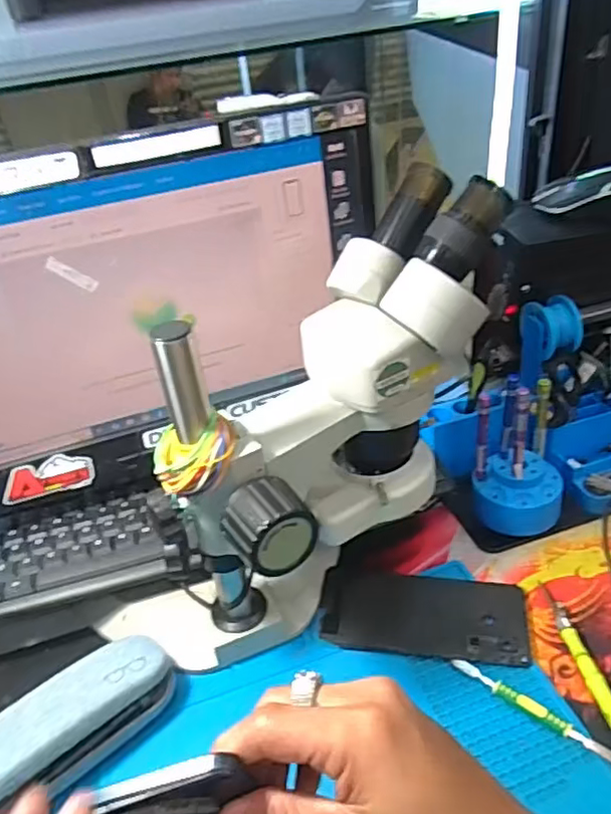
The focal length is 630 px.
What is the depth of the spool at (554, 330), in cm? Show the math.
Opposite edges: (551, 297), (551, 357)
True size parallel to the image plane ≈ 5.5 cm
Apparent size = 357 - 297 = 60 px
Depth = focal length × true size / apparent size = 630 × 5.5 / 60 = 57.8 cm
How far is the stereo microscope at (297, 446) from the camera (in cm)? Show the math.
Opposite edges: (415, 164), (265, 651)
True size parallel to the image plane ≈ 36.5 cm
Apparent size = √((415 - 265)² + (651 - 164)²) = 510 px
Depth = focal length × true size / apparent size = 630 × 36.5 / 510 = 45.1 cm
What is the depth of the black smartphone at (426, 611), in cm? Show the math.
Opposite edges: (321, 604), (528, 626)
True size parallel to the image plane ≈ 16.6 cm
Apparent size = √((528 - 321)² + (626 - 604)²) = 208 px
Depth = focal length × true size / apparent size = 630 × 16.6 / 208 = 50.3 cm
